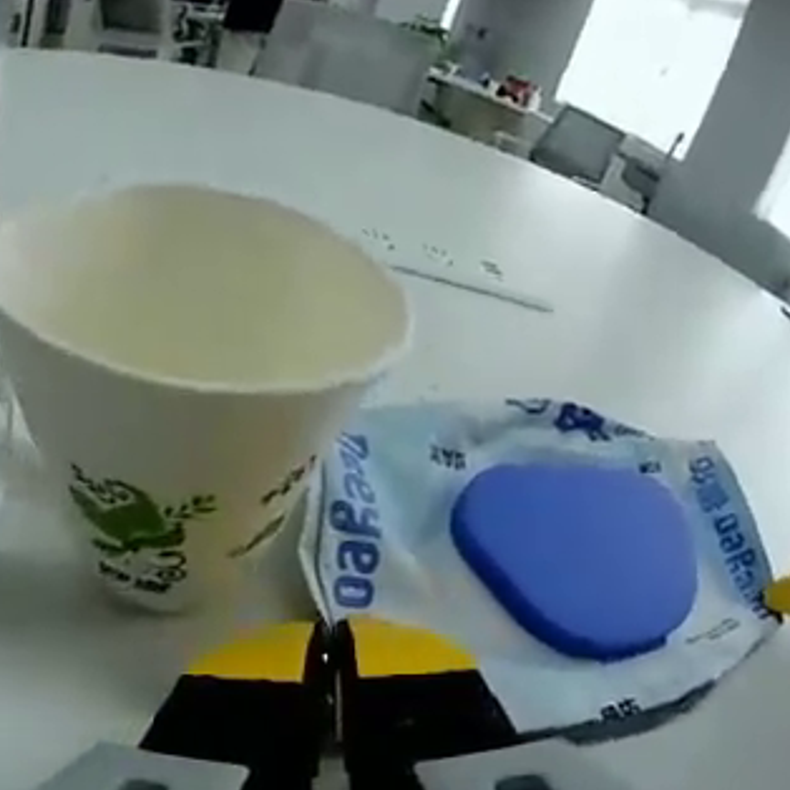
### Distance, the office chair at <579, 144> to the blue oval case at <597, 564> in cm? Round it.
About 289 cm.

